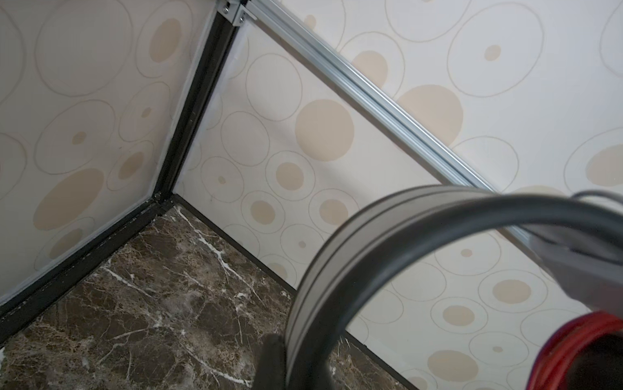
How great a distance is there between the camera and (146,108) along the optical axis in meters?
0.40

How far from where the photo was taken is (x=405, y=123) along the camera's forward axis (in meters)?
0.41

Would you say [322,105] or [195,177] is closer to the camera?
[322,105]

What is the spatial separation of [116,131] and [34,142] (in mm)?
118

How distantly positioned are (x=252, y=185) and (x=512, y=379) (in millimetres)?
699

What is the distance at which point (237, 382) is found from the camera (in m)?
0.45

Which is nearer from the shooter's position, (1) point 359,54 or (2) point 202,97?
(1) point 359,54

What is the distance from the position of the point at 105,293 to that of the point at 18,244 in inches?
5.15

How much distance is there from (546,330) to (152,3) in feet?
2.66

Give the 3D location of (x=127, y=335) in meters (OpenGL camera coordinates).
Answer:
(-0.281, -0.200, -0.394)

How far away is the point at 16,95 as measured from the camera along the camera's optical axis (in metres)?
0.22

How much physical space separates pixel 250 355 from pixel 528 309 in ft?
1.73

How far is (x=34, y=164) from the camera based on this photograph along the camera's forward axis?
0.28m

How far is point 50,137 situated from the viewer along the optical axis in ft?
0.89

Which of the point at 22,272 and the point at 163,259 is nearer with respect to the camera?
the point at 22,272

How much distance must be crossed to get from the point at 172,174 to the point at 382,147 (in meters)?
0.43

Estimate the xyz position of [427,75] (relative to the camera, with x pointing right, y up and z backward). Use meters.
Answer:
(0.165, 0.161, -0.409)

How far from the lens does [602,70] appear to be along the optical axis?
36.4 cm

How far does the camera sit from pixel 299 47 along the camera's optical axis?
39.8 centimetres

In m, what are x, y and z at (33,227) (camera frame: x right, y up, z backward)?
(-0.368, -0.039, -0.332)

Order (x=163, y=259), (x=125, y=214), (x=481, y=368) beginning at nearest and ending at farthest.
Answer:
(x=163, y=259) → (x=125, y=214) → (x=481, y=368)

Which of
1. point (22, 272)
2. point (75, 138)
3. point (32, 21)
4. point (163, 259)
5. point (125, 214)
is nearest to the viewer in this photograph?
point (32, 21)

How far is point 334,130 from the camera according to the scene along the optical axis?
1.576 feet
